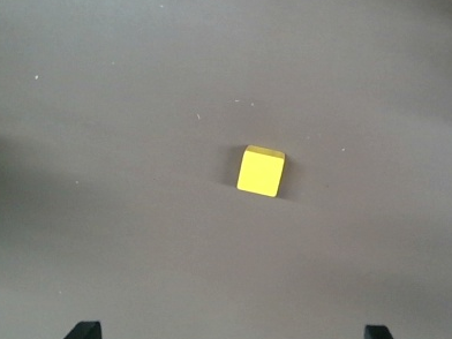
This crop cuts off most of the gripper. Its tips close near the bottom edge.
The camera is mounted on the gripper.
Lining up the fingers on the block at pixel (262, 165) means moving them 0.9 cm right and 2.5 cm up.
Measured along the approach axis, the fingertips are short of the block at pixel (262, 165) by 38.6 cm.
